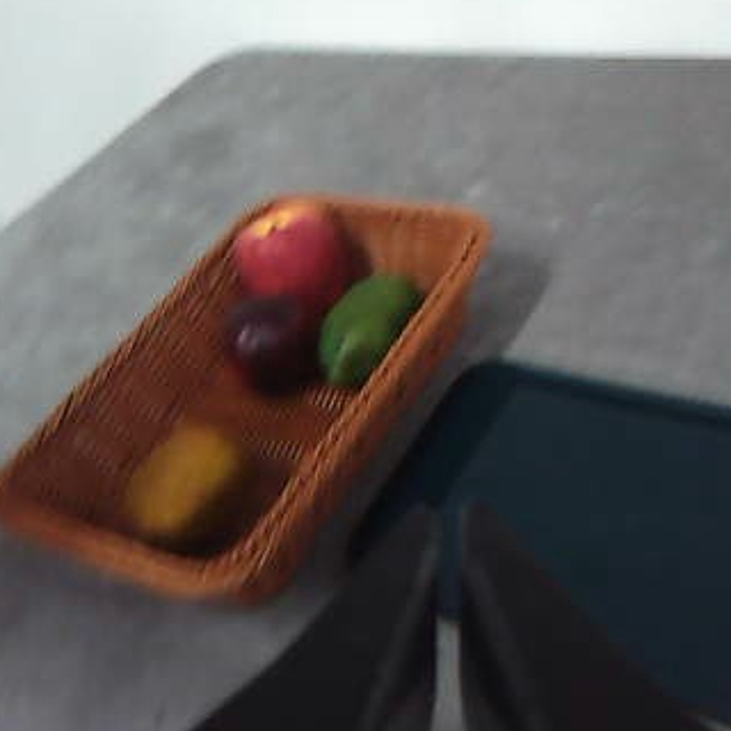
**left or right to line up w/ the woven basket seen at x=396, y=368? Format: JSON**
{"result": "left"}

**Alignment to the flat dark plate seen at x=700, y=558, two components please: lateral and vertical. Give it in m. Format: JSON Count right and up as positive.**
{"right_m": 0.12, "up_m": -0.22}

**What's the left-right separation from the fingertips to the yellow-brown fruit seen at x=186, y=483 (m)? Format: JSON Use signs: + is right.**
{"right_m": -0.13}

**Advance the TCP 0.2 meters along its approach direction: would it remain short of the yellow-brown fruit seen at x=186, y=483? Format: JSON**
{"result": true}

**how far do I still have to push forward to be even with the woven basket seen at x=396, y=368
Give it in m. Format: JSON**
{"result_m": 0.39}

